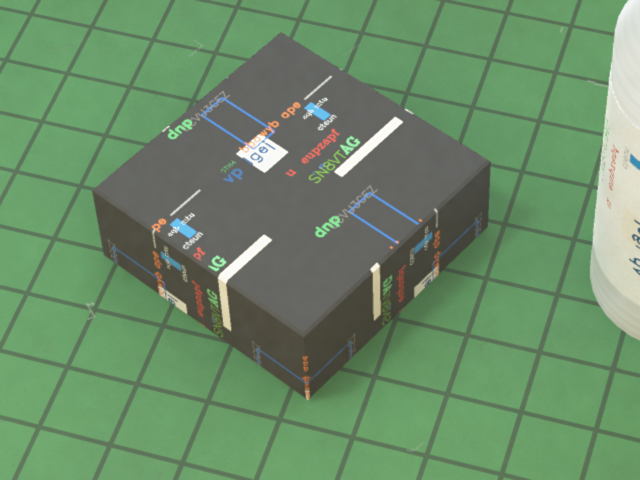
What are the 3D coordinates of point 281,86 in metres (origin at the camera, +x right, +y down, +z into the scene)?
(-0.011, -0.043, 0.598)

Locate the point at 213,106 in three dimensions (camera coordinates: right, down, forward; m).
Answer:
(-0.029, -0.037, 0.594)

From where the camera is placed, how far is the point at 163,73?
64.3 cm

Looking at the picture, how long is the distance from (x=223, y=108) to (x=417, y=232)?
0.224ft

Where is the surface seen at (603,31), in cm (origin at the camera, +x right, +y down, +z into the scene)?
(8.6, -6.3, 64.8)

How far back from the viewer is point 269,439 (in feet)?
1.839

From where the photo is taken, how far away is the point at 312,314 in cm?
54.8

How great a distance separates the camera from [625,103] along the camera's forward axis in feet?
1.702

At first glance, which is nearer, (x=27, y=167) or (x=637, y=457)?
(x=637, y=457)

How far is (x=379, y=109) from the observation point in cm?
59.1

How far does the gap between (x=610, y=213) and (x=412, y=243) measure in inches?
2.08

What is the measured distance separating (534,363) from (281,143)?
91mm

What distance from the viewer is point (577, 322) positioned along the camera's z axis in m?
0.581

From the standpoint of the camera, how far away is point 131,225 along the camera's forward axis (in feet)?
1.884

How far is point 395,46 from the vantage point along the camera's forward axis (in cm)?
64.7

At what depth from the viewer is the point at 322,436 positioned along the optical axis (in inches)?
22.07

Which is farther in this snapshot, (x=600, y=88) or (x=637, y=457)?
(x=600, y=88)

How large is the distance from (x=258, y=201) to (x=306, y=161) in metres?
0.019

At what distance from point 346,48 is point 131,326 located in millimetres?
118

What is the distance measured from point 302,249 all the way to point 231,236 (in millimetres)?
19

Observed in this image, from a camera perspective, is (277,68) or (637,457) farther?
(277,68)
